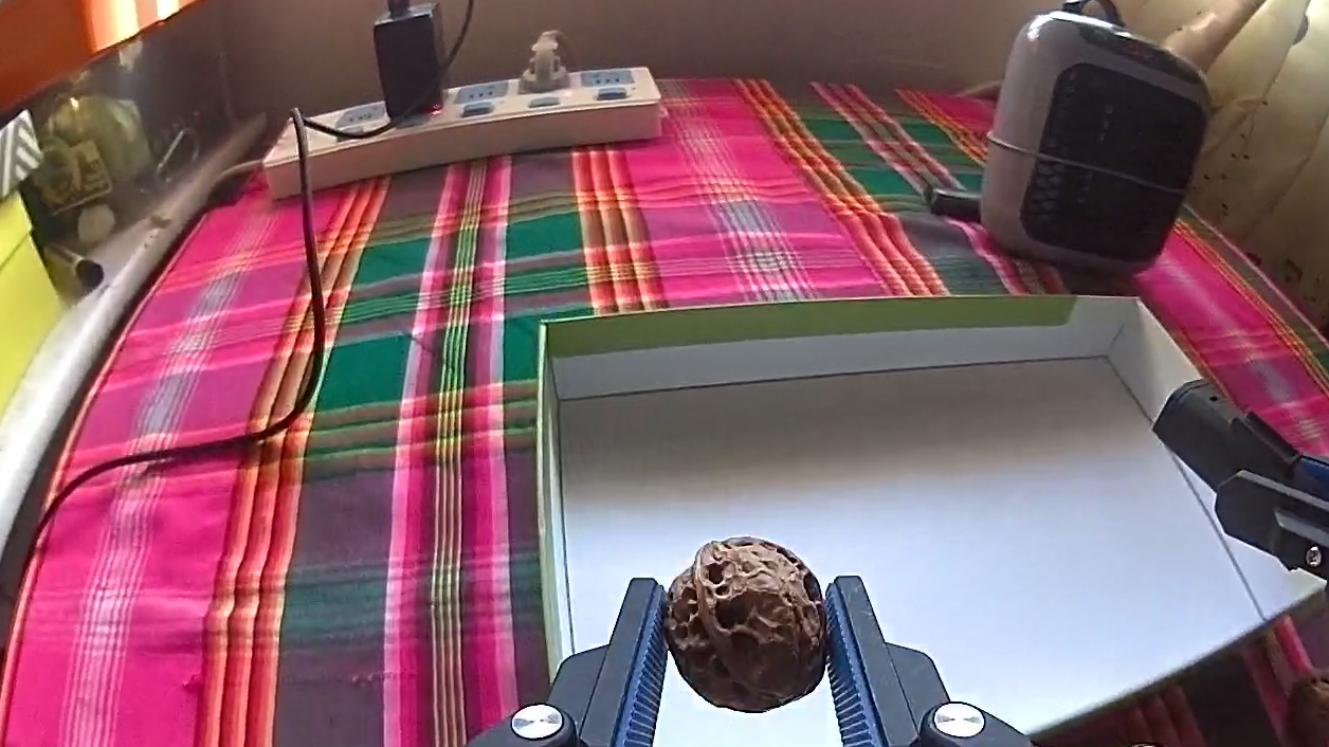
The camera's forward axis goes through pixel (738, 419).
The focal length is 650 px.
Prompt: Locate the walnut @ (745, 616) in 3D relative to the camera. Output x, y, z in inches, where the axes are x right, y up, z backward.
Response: 0.0, -1.2, -4.0

